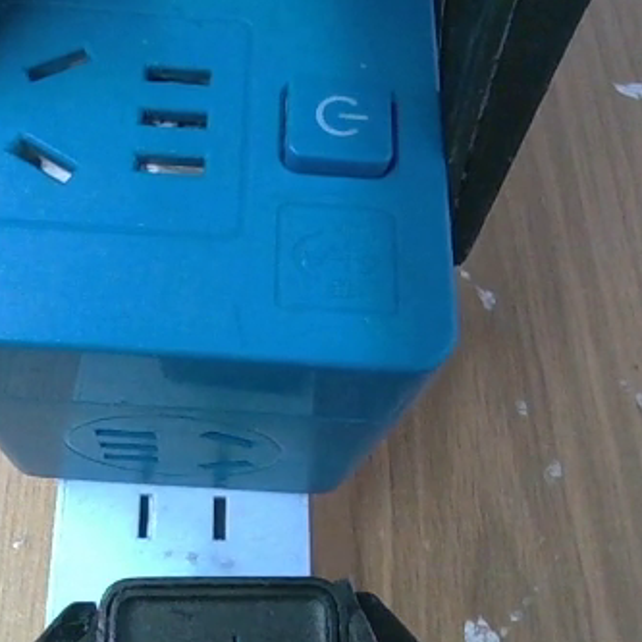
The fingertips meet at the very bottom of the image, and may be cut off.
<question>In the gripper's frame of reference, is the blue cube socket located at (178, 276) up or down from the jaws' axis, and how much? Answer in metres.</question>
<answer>0.047 up</answer>
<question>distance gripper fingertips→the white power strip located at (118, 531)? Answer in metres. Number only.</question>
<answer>0.034</answer>
